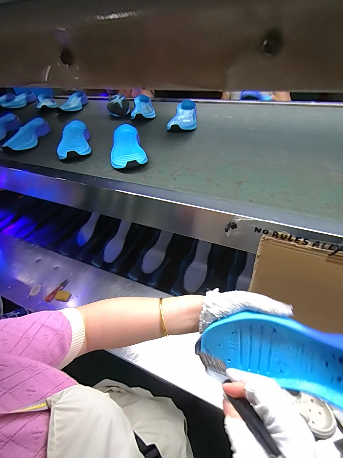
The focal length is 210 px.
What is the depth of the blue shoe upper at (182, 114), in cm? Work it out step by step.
Edges: (185, 99), (185, 131)
True span ≈ 11.9 cm
Span in pixels = 131 − 99 = 32 px
Distance from the camera = focal length × true span ÷ span in pixels = 210 × 11.9 ÷ 32 = 78.1 cm
